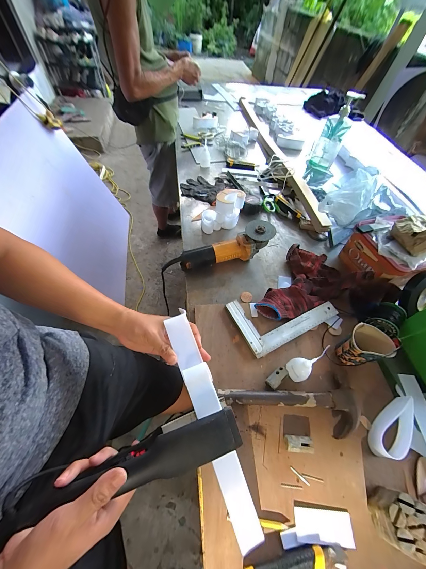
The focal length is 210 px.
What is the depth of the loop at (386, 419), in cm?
41.8
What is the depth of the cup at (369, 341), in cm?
47.2
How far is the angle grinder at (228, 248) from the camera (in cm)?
64.2
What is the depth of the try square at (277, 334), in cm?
55.1
